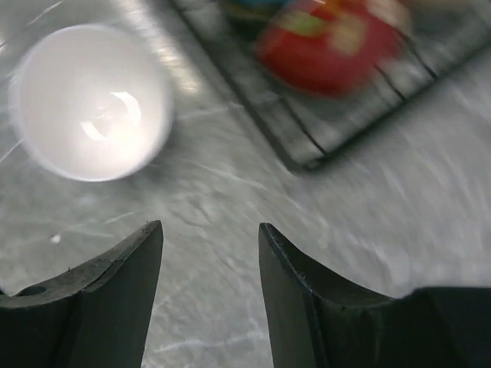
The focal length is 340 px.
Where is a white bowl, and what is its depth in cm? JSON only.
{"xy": [89, 93], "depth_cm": 30.9}
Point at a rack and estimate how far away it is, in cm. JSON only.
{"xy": [306, 129], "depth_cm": 33.5}
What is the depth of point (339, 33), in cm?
21.6
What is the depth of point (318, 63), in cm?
23.3
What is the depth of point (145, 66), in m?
0.287
